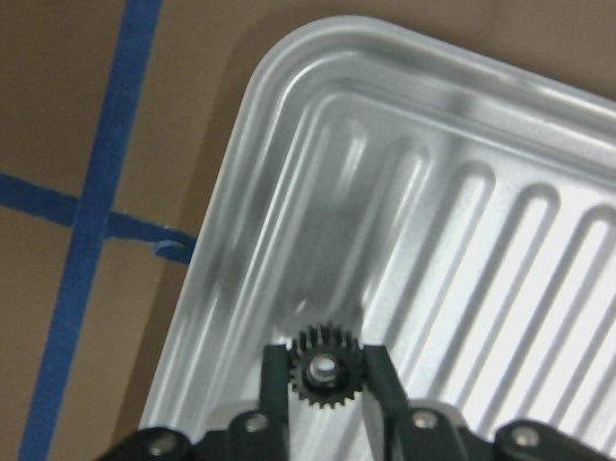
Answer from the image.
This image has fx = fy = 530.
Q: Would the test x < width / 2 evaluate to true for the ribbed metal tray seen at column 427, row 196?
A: No.
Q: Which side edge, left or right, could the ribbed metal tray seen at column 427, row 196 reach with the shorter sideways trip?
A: Right.
